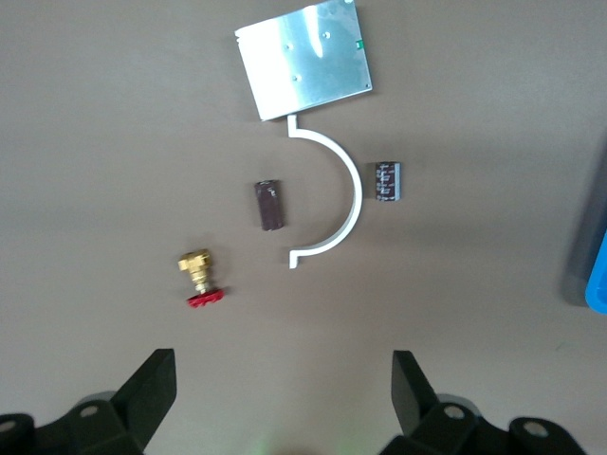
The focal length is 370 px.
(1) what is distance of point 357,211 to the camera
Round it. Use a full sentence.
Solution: Point 357,211 lies at roughly 47 cm from the camera.
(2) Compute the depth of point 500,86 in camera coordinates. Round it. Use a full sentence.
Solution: Point 500,86 sits 44 cm from the camera.
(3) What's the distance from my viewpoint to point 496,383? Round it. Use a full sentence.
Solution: The z-distance from the camera to point 496,383 is 57 cm.
